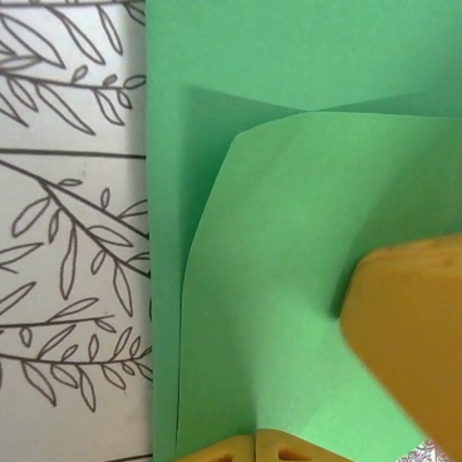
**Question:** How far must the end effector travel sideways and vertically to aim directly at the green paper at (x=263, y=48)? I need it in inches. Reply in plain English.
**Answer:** Aiming the tool tip at the green paper at (x=263, y=48) without moving forward requires 0.0 inches to the right and 2.8 inches up.

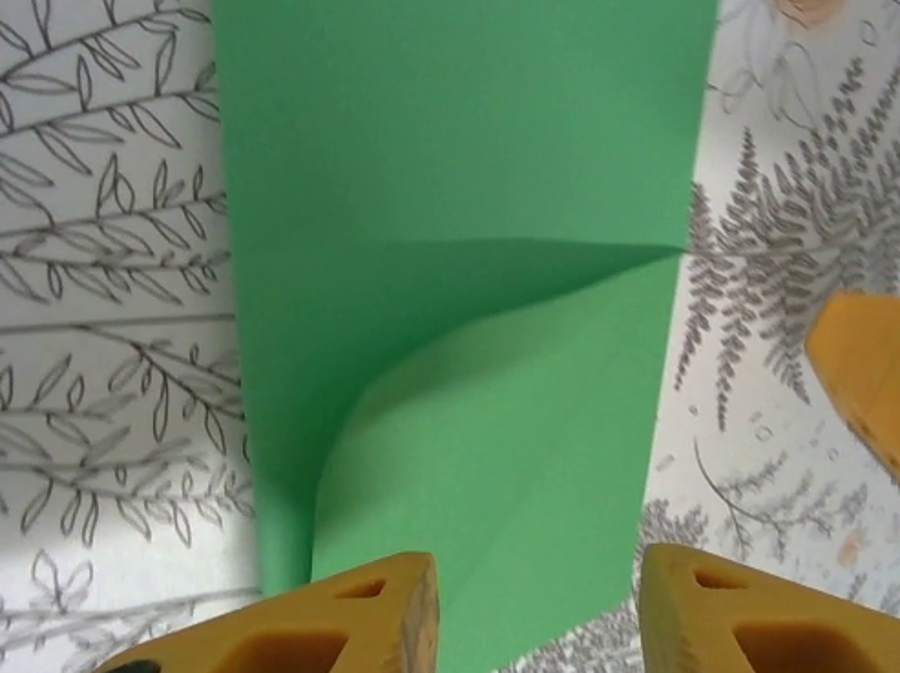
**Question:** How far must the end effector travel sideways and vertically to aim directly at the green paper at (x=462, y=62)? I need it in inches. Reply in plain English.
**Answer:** Aiming the tool tip at the green paper at (x=462, y=62) without moving forward requires 0.5 inches to the left and 2.4 inches up.

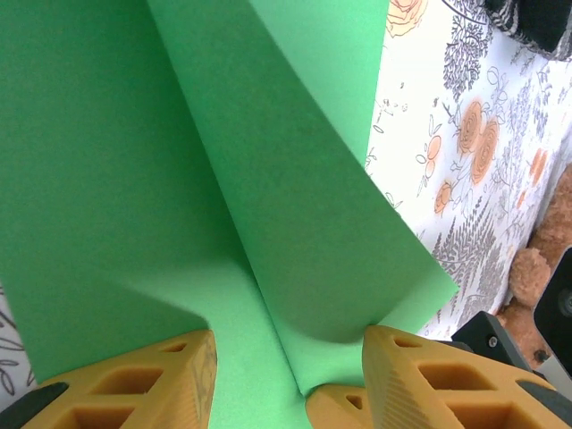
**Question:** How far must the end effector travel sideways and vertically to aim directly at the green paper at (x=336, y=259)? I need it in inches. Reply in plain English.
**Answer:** Aiming the tool tip at the green paper at (x=336, y=259) without moving forward requires 0.4 inches to the right and 1.1 inches up.

